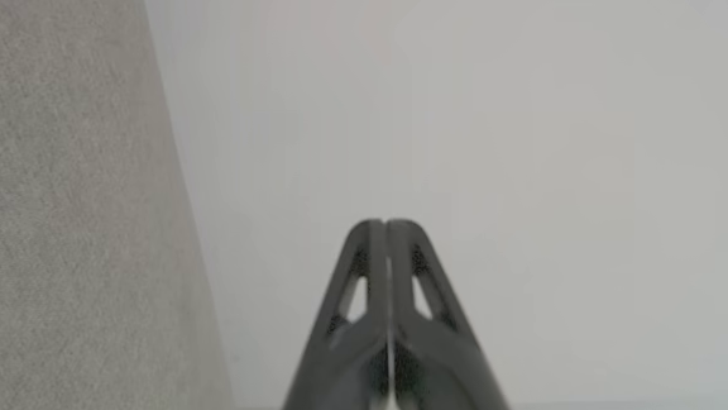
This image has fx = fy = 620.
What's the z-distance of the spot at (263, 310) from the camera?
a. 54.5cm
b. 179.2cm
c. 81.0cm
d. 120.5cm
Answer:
c.
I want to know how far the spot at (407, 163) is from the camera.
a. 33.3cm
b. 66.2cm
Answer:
b.
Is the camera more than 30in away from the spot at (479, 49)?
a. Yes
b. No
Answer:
b.
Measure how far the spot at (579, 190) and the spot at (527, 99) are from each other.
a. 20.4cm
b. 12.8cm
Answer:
b.
